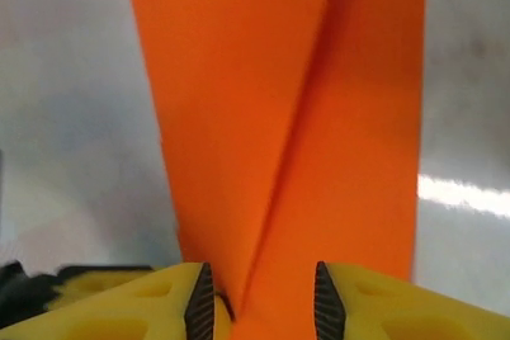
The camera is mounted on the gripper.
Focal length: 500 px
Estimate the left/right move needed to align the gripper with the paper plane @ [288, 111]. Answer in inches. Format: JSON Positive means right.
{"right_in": 0.3}
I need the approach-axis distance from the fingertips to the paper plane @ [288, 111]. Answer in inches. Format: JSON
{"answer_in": 2.0}
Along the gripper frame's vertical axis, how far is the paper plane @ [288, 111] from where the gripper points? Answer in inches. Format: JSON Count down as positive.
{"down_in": -0.4}
